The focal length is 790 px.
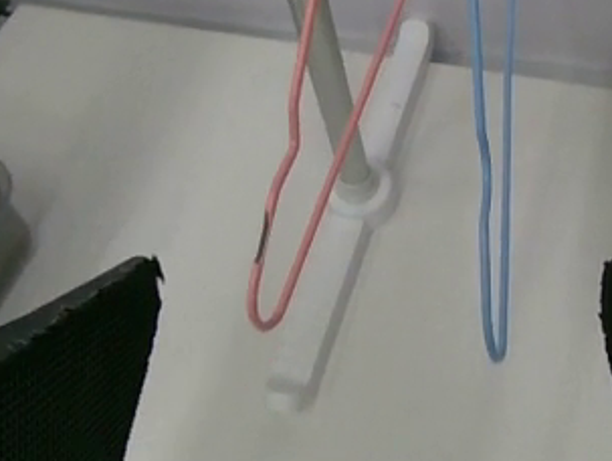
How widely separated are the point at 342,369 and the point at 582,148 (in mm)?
264

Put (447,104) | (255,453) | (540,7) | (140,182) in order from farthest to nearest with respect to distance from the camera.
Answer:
(140,182) > (447,104) > (540,7) > (255,453)

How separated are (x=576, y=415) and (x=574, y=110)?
262 millimetres

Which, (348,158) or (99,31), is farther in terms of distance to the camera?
(99,31)

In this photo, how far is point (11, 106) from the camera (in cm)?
85.6

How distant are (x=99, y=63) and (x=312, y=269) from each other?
379 mm

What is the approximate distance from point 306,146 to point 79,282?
0.228 metres

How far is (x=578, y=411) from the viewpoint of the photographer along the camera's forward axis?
0.531 meters

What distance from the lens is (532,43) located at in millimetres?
681

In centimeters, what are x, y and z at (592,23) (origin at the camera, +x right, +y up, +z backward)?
(24.0, 17.3, -63.0)

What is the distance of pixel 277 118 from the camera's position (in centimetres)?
74.2

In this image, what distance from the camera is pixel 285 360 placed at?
1.950ft

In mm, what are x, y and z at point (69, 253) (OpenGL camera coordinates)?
(-207, -19, -732)

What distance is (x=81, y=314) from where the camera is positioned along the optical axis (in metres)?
0.119

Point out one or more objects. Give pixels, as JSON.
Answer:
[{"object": "empty pink hanger", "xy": [259, 247]}, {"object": "empty blue hanger", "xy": [491, 195]}]

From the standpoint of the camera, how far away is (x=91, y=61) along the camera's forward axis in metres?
0.859

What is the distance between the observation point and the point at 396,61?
0.707 m

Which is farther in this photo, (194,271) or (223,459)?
(194,271)
